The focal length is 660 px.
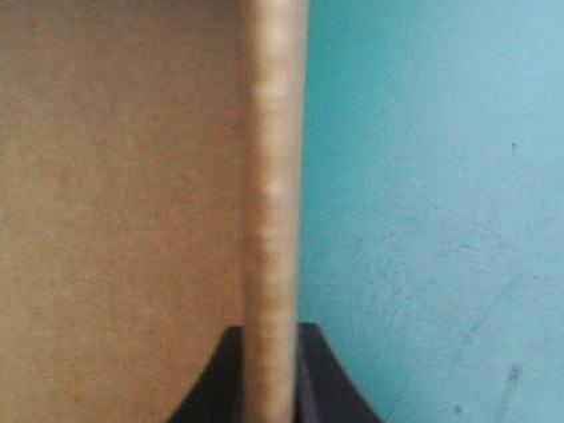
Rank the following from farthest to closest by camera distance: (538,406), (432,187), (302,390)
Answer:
(432,187)
(538,406)
(302,390)

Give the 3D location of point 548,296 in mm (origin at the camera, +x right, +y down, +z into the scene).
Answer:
(156, 50, 395)

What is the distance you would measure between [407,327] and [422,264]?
4.1cm

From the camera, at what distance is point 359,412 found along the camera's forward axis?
88 millimetres

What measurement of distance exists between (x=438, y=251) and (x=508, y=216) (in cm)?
4.9

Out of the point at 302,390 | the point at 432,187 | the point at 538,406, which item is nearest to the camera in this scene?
the point at 302,390

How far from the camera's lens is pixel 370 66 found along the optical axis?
0.475 metres

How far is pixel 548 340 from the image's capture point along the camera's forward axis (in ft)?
1.265

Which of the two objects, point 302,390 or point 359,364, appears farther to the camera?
point 359,364

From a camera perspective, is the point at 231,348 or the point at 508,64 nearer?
the point at 231,348

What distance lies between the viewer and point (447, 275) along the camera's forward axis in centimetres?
41.2

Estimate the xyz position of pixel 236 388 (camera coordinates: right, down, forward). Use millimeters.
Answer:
(-6, 25, 95)

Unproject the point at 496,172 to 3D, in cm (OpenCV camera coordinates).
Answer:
(13.8, -2.5, 42.9)

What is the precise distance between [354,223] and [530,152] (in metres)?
0.121

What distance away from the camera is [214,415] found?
8.7 cm

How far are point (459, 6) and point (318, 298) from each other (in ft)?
0.772

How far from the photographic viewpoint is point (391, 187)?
440 mm

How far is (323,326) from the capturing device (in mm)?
416

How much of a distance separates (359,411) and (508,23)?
17.09 inches

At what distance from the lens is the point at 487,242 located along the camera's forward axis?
16.30 inches

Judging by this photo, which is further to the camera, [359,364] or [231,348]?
[359,364]

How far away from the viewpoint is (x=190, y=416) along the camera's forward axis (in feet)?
0.285

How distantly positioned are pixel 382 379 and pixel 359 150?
154mm
